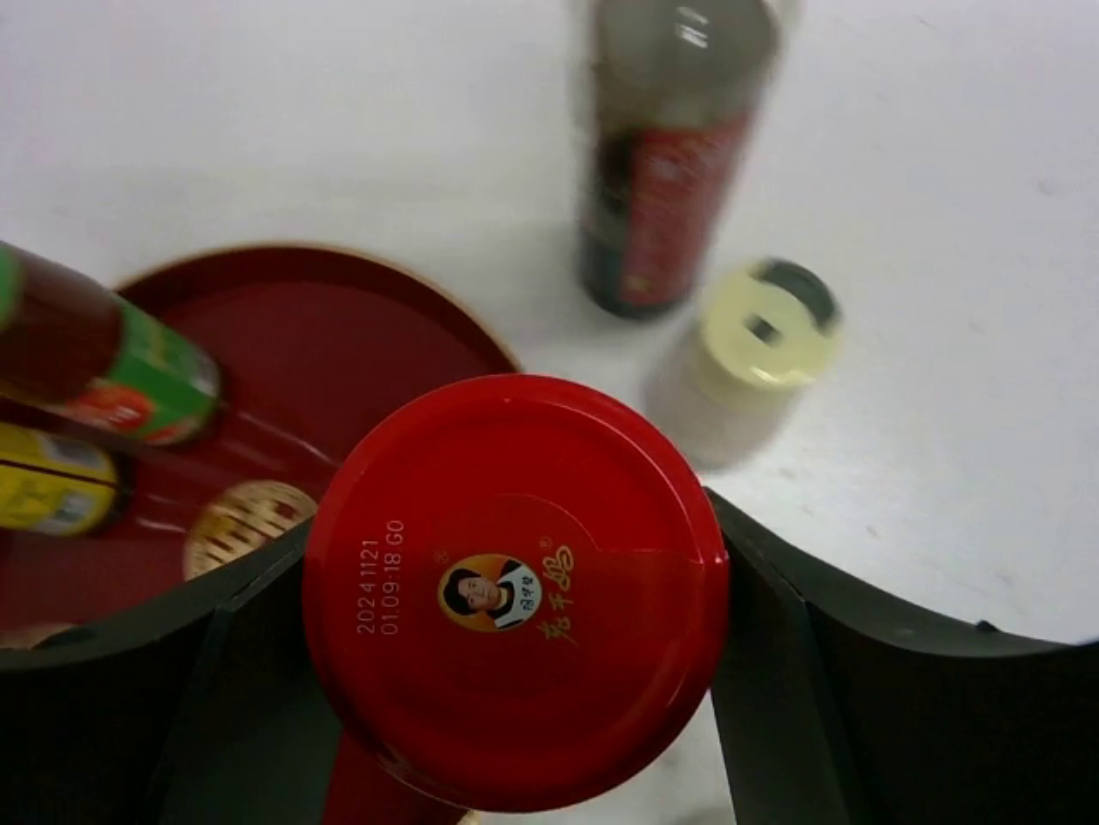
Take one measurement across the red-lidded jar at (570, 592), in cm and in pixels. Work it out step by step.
Physical size ~ 6.3 cm
Opposite edges: (304, 592), (727, 592)
Size in the image = 727 - 304 = 423 px
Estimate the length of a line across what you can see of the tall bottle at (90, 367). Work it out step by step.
Physical size ~ 5.0 cm
Opposite edges: (71, 417), (118, 297)
Size in the image = sqrt((118 - 71)**2 + (417 - 297)**2) = 129 px
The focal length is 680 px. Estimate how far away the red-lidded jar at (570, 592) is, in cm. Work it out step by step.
Depth = focal length * physical size / size in the image = 680 * 6.3 / 423 = 10.1 cm
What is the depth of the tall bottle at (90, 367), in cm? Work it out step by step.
Depth = focal length * physical size / size in the image = 680 * 5.0 / 129 = 26.4 cm
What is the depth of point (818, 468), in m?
0.320
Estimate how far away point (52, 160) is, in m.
0.381
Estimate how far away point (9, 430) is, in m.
0.264
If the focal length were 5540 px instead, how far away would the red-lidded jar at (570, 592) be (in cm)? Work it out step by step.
Depth = focal length * physical size / size in the image = 5540 * 6.3 / 423 = 82.5 cm
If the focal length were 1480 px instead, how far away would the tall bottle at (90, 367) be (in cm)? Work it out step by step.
Depth = focal length * physical size / size in the image = 1480 * 5.0 / 129 = 57.4 cm
